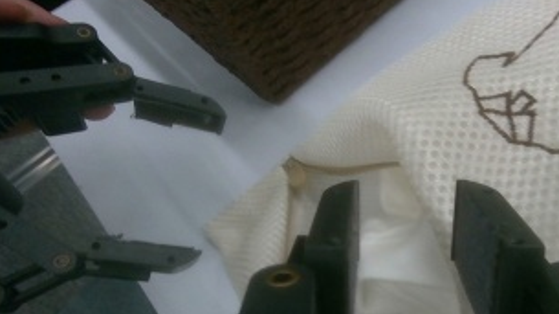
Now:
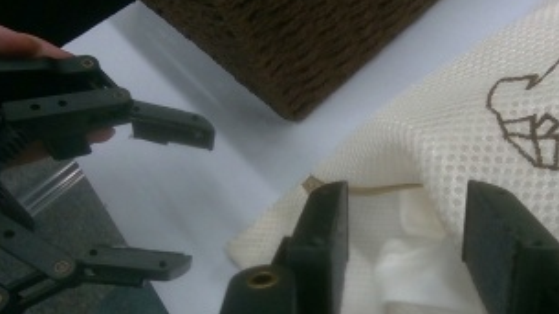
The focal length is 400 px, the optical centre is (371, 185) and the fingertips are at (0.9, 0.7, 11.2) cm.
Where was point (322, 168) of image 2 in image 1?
[302, 148]
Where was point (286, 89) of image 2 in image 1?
[266, 69]
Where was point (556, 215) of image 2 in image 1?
[529, 190]
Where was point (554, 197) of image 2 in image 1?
[527, 173]
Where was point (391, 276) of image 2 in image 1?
[369, 254]
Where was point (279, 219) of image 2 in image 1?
[259, 200]
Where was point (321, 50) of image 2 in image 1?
[302, 30]
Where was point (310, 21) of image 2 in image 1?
out of view
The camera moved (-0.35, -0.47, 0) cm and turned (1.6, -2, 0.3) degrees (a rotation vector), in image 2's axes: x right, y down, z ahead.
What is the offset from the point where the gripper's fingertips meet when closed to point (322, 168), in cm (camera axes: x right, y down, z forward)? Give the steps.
Same point in image 1: (302, 148)
Lens distortion: small
With the camera's turn undone = (302, 148) rotated by (-1.6, 2, -0.3) degrees = (316, 160)
Shift in y = 160 - 168 = -8 px, too small to triangulate
Depth ≈ 22.2 cm
Right of the camera = (x - centre x) · depth / focal length = (322 - 371) · 22.2 / 400 = -2.7 cm
Down from the camera = (y - centre y) · depth / focal length = (168 - 185) · 22.2 / 400 = -0.9 cm
From the fingertips = (right, down, depth) - fingertips = (-2.7, -0.9, 22.2) - (0.9, 0.7, 11.2) = (-3.6, -1.6, 11.0) cm
Between the fingers? no
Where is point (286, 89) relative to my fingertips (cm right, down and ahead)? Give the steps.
Same point in image 1: (266, 69)
Lens distortion: small
With the camera's turn undone = (266, 69) rotated by (-1.6, 2, -0.3) degrees = (281, 82)
Shift in y = 82 - 89 = -7 px, too small to triangulate
Depth ≈ 26.6 cm
Right of the camera = (x - centre x) · depth / focal length = (286 - 371) · 26.6 / 400 = -5.7 cm
Down from the camera = (y - centre y) · depth / focal length = (89 - 185) · 26.6 / 400 = -6.4 cm
From the fingertips = (right, down, depth) - fingertips = (-5.7, -6.4, 26.6) - (0.9, 0.7, 11.2) = (-6.6, -7.1, 15.4) cm
Between the fingers? no
